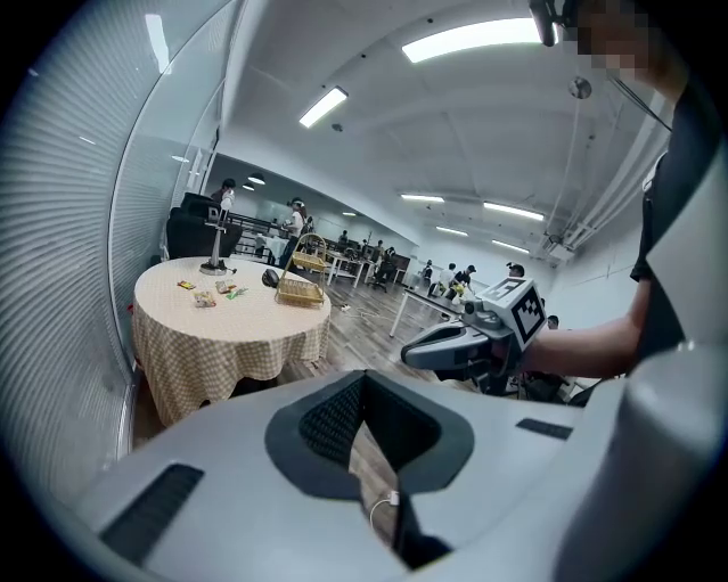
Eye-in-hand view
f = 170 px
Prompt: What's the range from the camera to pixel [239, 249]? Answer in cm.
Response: Pixel [239, 249] sits about 369.5 cm away.

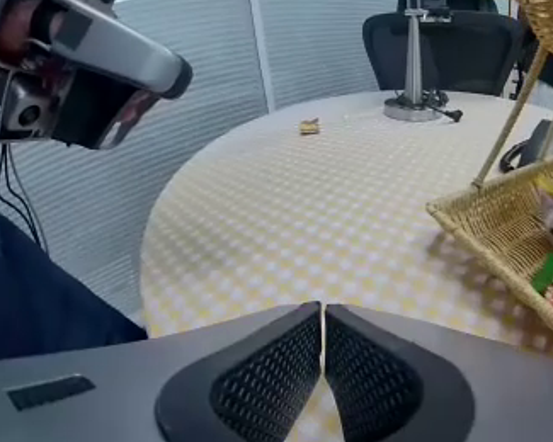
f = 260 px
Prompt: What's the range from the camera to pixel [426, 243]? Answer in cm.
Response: Pixel [426, 243] sits about 23.3 cm away.

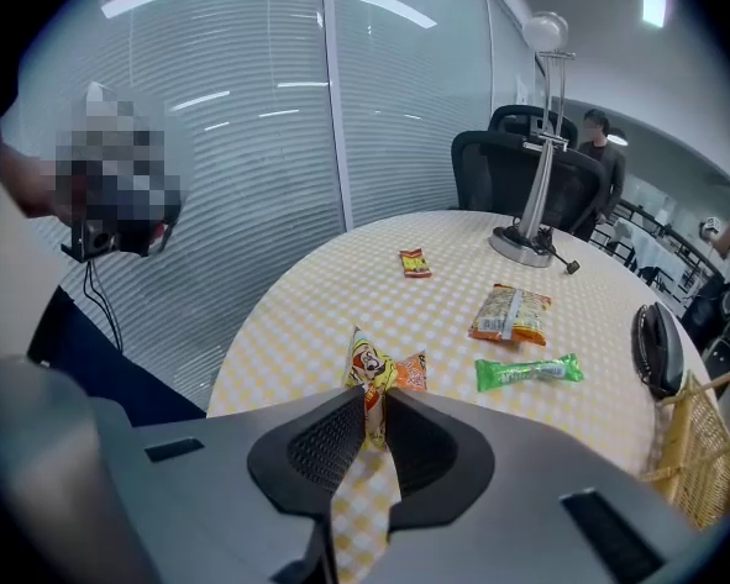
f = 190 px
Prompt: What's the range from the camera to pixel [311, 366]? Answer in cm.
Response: Pixel [311, 366] sits about 18.9 cm away.

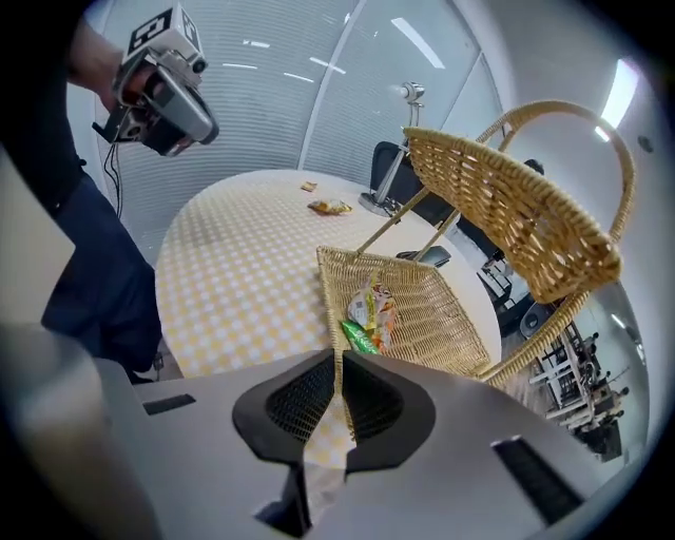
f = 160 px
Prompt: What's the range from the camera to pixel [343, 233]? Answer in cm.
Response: Pixel [343, 233] sits about 38.4 cm away.

